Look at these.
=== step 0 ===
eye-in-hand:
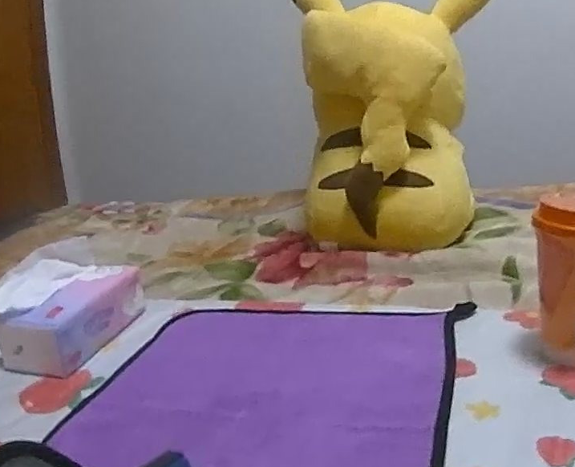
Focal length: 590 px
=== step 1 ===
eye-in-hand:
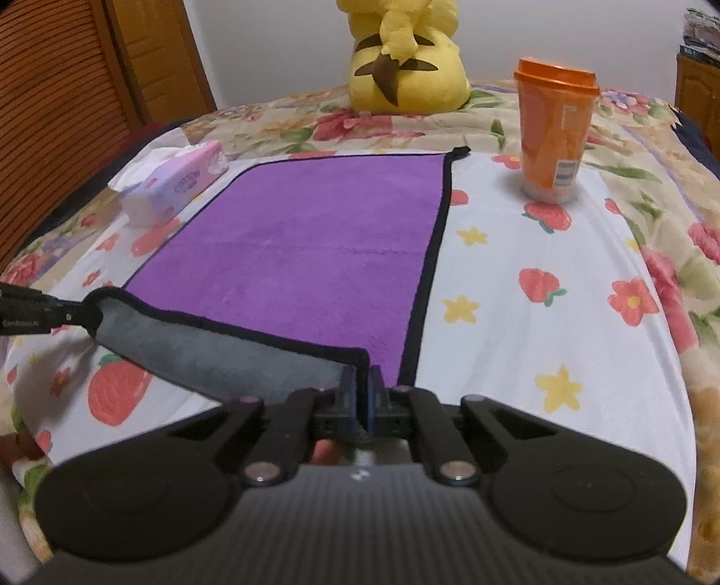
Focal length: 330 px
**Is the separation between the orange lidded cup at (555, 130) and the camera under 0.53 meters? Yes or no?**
yes

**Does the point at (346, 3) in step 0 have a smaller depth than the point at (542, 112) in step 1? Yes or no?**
no

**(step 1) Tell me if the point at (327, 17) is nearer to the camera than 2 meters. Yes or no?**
yes

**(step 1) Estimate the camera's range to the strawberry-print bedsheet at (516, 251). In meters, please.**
roughly 0.24 meters

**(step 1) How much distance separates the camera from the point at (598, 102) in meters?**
roughly 0.55 meters

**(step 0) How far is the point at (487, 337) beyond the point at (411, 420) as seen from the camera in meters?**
roughly 0.12 meters

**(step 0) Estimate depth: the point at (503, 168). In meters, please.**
roughly 1.72 meters

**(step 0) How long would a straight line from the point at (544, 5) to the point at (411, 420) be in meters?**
roughly 1.55 meters

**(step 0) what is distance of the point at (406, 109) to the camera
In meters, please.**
roughly 0.75 meters

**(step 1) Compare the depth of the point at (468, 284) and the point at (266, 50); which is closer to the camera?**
the point at (468, 284)

